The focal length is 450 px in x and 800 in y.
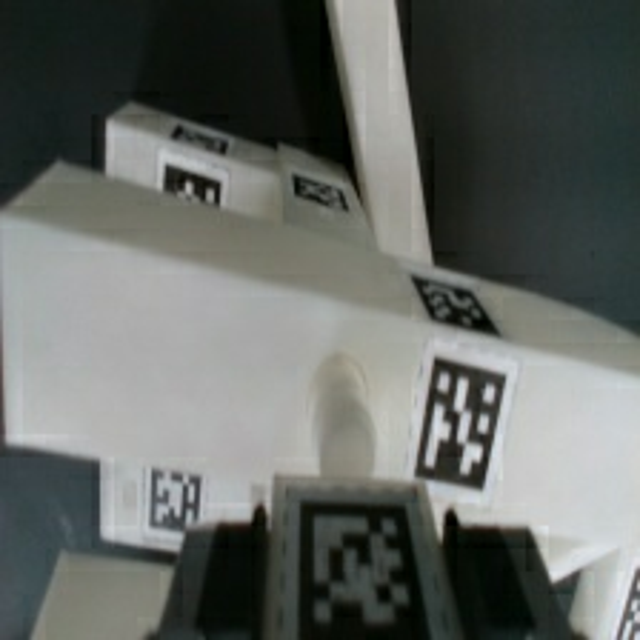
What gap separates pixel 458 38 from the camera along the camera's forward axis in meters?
0.191

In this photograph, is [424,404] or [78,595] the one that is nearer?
[424,404]

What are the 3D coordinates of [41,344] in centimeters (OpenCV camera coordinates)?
(-6.1, 0.4, 9.7)

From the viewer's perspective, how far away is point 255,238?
0.117 metres

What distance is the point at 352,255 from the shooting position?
12.6cm

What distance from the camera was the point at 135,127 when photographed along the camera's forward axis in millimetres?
159

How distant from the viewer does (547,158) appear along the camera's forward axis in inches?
8.11

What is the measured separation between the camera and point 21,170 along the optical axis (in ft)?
0.600

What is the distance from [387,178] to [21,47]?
14.4cm

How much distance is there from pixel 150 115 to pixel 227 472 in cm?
10.2

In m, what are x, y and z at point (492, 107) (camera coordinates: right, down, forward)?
(0.074, -0.051, 0.199)

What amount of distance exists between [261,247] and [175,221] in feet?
0.069

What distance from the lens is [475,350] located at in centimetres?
10.9

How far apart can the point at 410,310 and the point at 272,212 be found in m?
0.071

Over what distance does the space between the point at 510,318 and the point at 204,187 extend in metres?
0.105

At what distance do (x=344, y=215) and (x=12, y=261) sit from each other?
0.092 m

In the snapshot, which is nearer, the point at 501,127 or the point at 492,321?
the point at 492,321

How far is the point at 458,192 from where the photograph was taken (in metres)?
0.205

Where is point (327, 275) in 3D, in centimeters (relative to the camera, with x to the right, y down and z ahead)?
(0.1, -0.6, 11.2)

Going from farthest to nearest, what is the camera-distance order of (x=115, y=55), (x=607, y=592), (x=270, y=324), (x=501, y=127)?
(x=501, y=127) → (x=115, y=55) → (x=607, y=592) → (x=270, y=324)

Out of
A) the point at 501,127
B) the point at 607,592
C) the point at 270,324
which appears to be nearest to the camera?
the point at 270,324

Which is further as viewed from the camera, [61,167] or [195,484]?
[195,484]

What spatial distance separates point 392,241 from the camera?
6.94 inches
